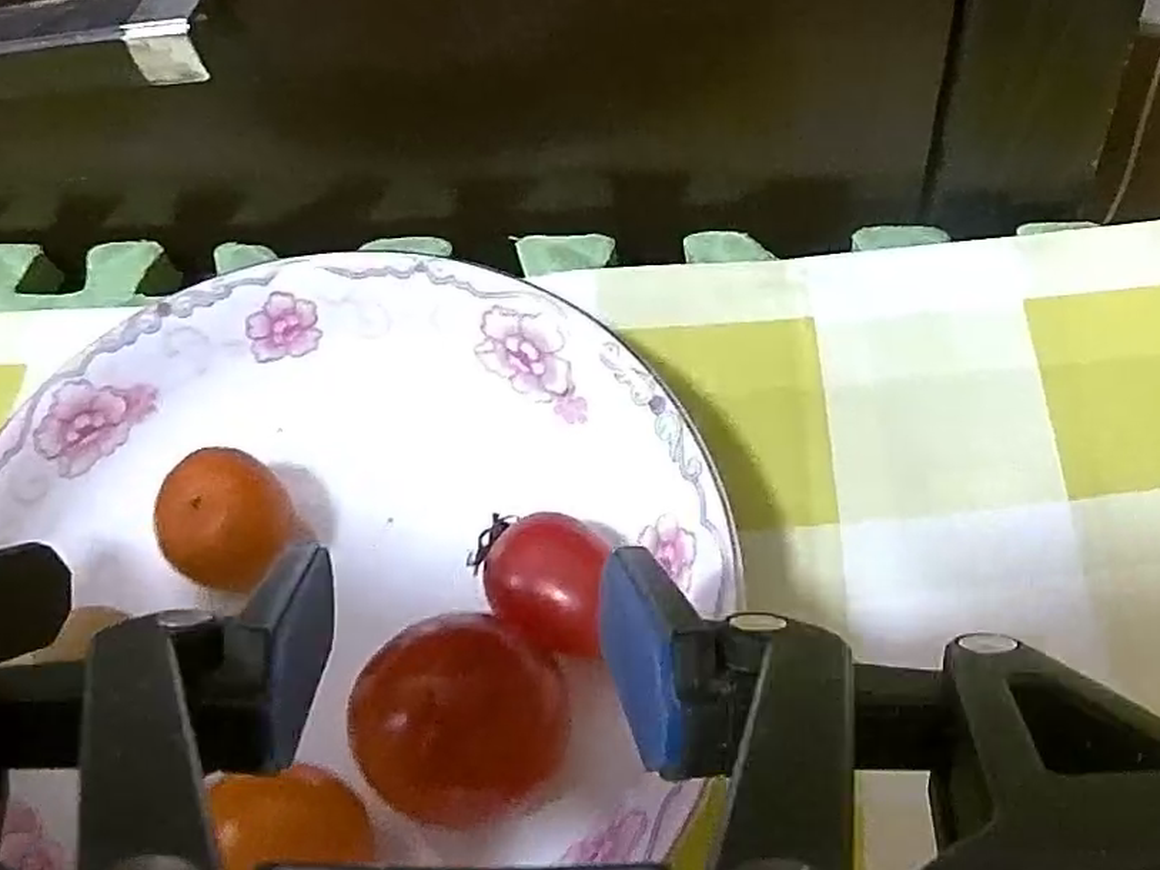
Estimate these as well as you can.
1. Treating the image as a 2D array with row 0 at the bottom, is the round red tomato at [455, 713] in a lower-numbered row than the small red tomato at [542, 565]?
A) no
B) yes
B
2. Picture a shutter sliding up over the image from the bottom. Which gets covered first: the small red tomato at [542, 565] or the round red tomato at [455, 713]?
A) the round red tomato
B) the small red tomato
A
